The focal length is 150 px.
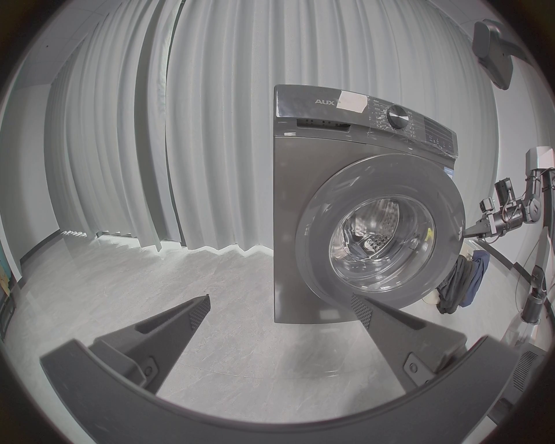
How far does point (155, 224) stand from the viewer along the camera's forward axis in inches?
38.92

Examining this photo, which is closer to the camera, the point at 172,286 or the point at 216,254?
the point at 172,286

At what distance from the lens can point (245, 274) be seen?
0.91 meters

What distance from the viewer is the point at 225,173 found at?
2.956ft

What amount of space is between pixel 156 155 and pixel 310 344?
1.41m

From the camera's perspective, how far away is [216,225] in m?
1.02

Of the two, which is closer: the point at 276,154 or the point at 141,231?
the point at 276,154

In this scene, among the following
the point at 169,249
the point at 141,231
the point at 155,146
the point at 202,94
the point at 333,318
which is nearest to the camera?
the point at 333,318

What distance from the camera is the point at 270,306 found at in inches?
27.37

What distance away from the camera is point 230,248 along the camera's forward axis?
3.863 feet

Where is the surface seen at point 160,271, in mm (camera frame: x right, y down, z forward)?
(-820, 352, 861)

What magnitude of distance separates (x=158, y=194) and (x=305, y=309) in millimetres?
1241

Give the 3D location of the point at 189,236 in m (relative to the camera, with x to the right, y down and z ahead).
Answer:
(-0.670, 0.113, 1.045)

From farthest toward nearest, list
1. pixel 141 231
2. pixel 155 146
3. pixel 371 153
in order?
pixel 141 231, pixel 155 146, pixel 371 153

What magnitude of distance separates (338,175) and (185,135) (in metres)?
0.96

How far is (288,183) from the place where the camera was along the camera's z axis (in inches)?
13.75

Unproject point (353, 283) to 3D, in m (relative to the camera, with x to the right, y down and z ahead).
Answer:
(0.260, 0.213, 0.461)

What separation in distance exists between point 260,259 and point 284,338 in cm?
58.6

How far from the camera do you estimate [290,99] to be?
26.6cm

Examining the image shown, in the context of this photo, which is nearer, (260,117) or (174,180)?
(260,117)

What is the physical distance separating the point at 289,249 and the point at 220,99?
0.92 meters

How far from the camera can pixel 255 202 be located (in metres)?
0.99

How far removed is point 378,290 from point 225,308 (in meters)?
0.69
